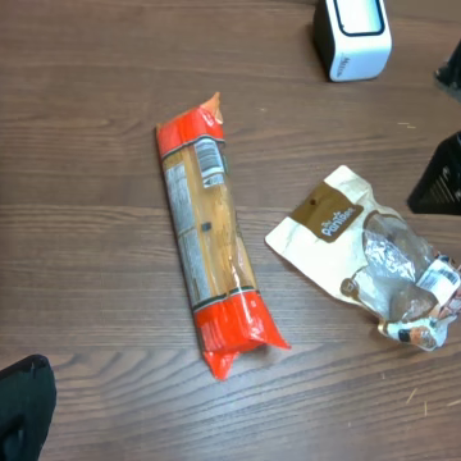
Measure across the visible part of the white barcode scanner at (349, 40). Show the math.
True span ≈ 10.7 cm
Endpoints: (315, 40), (391, 40)
Span in the image = 391 - 315 = 76 px
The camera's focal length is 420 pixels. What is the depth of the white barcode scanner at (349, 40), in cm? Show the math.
Distance from the camera = focal length * true span / span in the image = 420 * 10.7 / 76 = 59.1 cm
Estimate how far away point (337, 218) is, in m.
0.500
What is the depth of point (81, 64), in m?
0.541
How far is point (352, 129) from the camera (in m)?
0.579
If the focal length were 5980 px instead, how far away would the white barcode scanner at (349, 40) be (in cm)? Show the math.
Distance from the camera = focal length * true span / span in the image = 5980 * 10.7 / 76 = 841.9 cm
